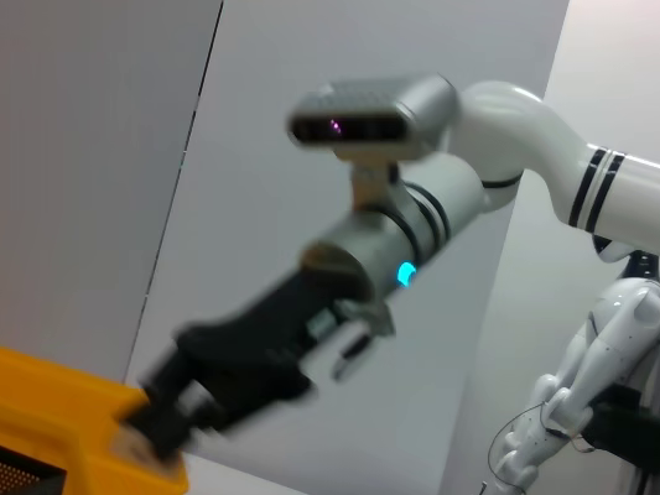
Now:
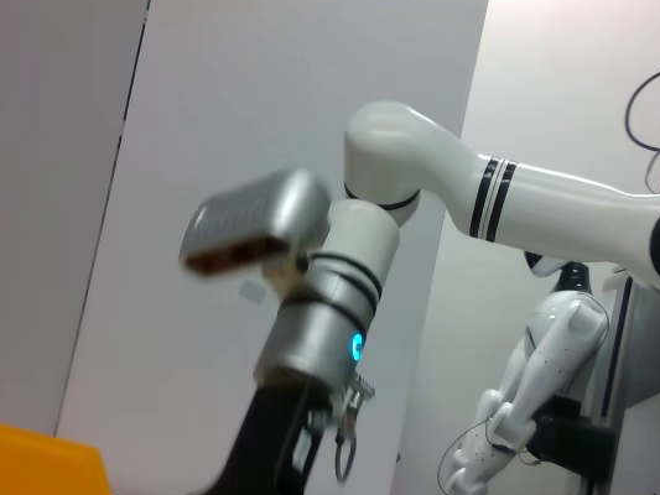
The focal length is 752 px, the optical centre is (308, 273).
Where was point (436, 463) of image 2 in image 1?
[487, 444]
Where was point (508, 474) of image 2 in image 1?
[560, 461]
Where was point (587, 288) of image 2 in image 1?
[656, 276]
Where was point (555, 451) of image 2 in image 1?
[611, 439]
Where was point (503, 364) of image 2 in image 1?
[562, 349]
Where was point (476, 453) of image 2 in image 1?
[528, 437]
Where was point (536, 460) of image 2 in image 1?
[590, 448]
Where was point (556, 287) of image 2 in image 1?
[624, 274]
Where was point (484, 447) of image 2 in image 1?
[538, 431]
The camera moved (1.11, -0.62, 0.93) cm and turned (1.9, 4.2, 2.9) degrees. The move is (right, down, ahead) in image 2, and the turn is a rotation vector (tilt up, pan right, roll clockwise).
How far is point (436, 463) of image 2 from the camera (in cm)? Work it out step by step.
In image 1: (487, 444)
Lens distortion: small
With the camera's turn undone = (487, 444) rotated by (-1.9, -4.2, -2.9) degrees = (440, 460)
Disparity in x = 440 − 436 = 4 px, too small to triangulate
Depth ≈ 246.6 cm
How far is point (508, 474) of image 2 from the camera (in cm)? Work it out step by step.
In image 1: (560, 461)
Lens distortion: small
With the camera's turn undone = (560, 461) rotated by (-1.9, -4.2, -2.9) degrees = (512, 472)
Disparity in x = 512 − 508 = 4 px, too small to triangulate
Depth ≈ 247.8 cm
